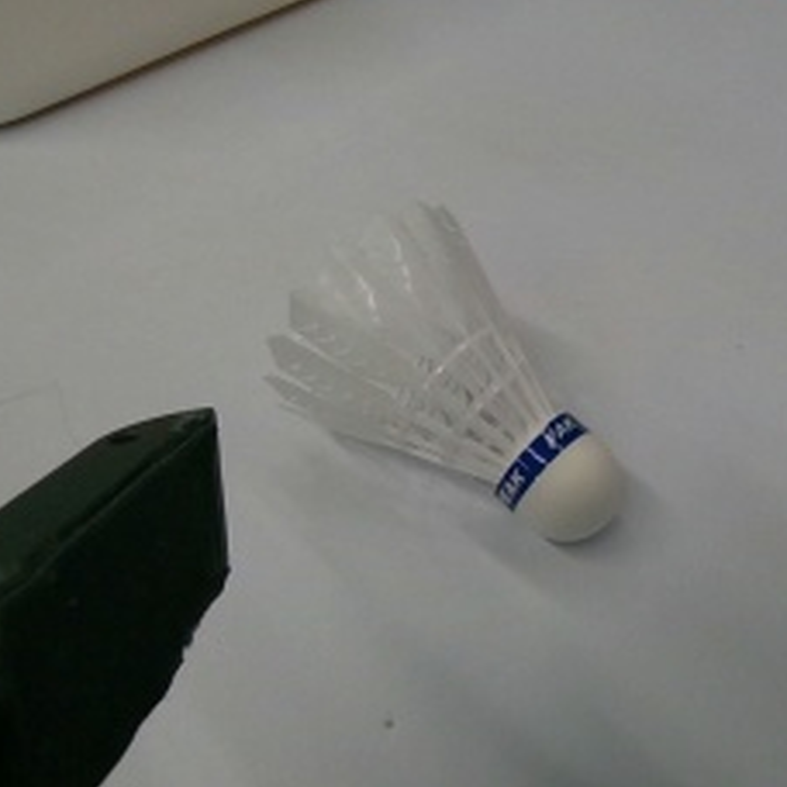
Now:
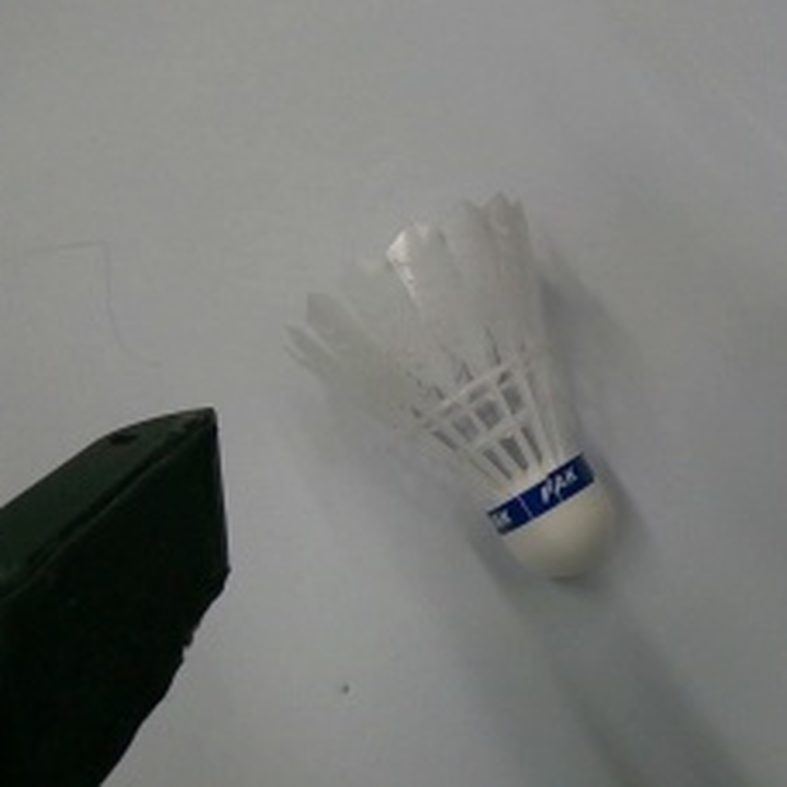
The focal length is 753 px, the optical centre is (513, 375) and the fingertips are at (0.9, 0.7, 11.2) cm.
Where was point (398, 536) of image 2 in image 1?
[406, 559]
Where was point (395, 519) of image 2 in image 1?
[398, 545]
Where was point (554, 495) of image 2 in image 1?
[558, 439]
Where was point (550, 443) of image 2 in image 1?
[539, 399]
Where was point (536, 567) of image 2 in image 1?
[556, 527]
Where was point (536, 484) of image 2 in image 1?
[538, 436]
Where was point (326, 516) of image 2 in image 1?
[326, 562]
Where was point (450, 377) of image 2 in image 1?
[437, 347]
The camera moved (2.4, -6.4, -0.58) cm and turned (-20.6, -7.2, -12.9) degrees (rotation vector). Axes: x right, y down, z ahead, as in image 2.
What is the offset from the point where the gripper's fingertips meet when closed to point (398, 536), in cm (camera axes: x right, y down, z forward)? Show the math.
Match in image 1: (406, 559)
Lens distortion: small
Corrected for the turn = (406, 559) rotated by (20.6, 7.2, 12.9) degrees = (496, 269)
Disparity in y = 269 − 536 = -267 px
Pixels from centre = 269 − 375 = -106 px
Depth = (focal length × move down − pixels from centre × move ahead) / disparity = (753 × (-6.4) − (-106) × (-0.58)) / (-267) = (-4819.2 − 61.48) / (-267) = -4880.68 / (-267) = 18.3 cm
Right of the camera = (x − centre x) × depth / focal length = (398 − 513) × 18.3 / 753 = -2.8 cm
Down from the camera = (y − centre y) × depth / focal length = (536 − 375) × 18.3 / 753 = 3.9 cm
From the fingertips = (right, down, depth) − fingertips = (-2.8, 3.9, 18.3) − (0.9, 0.7, 11.2) = (-3.7, 3.2, 7.1) cm
If I closed now, would that point be between the fingertips? no
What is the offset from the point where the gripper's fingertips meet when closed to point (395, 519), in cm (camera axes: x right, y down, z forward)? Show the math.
Match in image 1: (398, 545)
Lens distortion: small
Corrected for the turn = (398, 545) rotated by (20.6, 7.2, 12.9) degrees = (491, 254)
Disparity in y = 254 − 519 = -265 px
Pixels from centre = 254 − 375 = -121 px
Depth = (focal length × move down − pixels from centre × move ahead) / disparity = (753 × (-6.4) − (-121) × (-0.58)) / (-265) = (-4819.2 − 70.18) / (-265) = -4889.38 / (-265) = 18.5 cm
Right of the camera = (x − centre x) × depth / focal length = (395 − 513) × 18.5 / 753 = -2.9 cm
Down from the camera = (y − centre y) × depth / focal length = (519 − 375) × 18.5 / 753 = 3.5 cm
From the fingertips = (right, down, depth) − fingertips = (-2.9, 3.5, 18.5) − (0.9, 0.7, 11.2) = (-3.8, 2.8, 7.3) cm
If I closed now, would that point be between the fingertips? no
